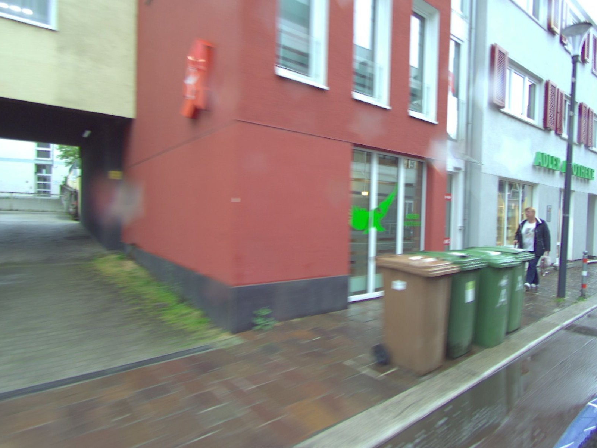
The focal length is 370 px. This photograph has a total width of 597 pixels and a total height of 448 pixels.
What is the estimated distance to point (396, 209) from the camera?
6642 millimetres

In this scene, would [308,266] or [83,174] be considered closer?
[308,266]

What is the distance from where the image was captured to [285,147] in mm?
4902

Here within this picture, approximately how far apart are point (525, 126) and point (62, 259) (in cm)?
1185

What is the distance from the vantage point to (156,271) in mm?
7336

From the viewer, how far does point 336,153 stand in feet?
17.9

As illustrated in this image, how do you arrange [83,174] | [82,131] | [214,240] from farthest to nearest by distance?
[83,174], [82,131], [214,240]

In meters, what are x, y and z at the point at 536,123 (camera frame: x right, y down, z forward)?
(6.27, -2.54, 9.67)

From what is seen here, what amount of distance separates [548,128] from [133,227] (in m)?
11.4

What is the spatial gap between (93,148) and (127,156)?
12.8 ft

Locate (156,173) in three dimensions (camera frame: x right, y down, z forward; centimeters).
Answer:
(-287, -98, 748)

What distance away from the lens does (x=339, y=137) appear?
5.43 m

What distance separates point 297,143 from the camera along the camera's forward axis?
499 centimetres

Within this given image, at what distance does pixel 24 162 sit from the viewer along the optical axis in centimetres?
3617

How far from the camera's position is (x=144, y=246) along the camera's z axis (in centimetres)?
827

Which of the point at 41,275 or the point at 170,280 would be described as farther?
the point at 41,275

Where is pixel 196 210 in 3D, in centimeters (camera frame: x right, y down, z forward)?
(-153, -20, 555)

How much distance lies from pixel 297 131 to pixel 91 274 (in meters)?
5.16

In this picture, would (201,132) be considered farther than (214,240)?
Yes

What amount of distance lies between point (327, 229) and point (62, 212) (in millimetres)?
24240

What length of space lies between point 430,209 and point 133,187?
6973mm

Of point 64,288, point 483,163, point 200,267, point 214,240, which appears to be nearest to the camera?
point 214,240

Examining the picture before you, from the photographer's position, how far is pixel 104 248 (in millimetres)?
10343
